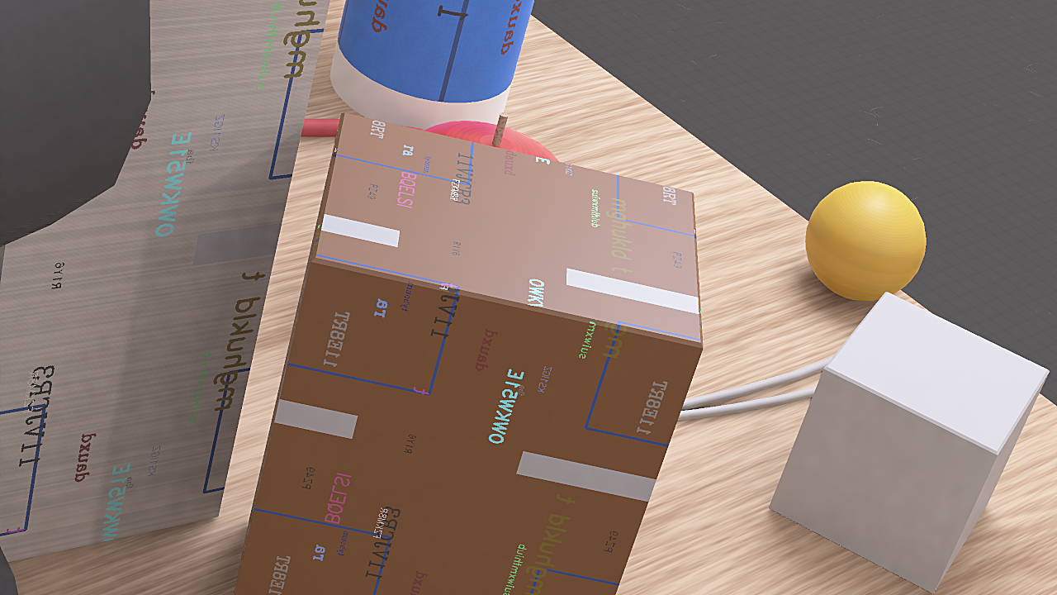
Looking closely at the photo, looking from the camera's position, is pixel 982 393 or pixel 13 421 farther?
pixel 982 393

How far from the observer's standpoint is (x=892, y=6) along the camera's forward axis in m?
2.686

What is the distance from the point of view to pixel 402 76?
0.773 m

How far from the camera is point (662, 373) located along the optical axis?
0.486 meters

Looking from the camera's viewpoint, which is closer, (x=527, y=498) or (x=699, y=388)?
(x=527, y=498)

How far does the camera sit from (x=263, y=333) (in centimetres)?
66.7

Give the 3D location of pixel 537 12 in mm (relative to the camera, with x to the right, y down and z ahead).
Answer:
(10, -312, 2441)

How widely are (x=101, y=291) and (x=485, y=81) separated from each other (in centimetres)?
28.1

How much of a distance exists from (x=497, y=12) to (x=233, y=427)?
0.238m

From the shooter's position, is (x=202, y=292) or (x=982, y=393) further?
(x=982, y=393)

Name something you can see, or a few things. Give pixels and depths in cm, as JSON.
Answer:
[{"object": "box", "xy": [474, 374], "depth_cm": 48.8}, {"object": "cube", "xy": [907, 440], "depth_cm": 62.5}]

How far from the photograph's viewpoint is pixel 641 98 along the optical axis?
848 mm

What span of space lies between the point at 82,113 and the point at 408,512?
0.455 ft

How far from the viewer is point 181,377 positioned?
0.555 m

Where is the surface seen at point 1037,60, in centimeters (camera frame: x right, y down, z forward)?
(60.9, -28.3, 265.9)

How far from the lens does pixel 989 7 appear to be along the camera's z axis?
9.035 ft

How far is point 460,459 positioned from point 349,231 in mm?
58

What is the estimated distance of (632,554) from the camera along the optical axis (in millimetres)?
625
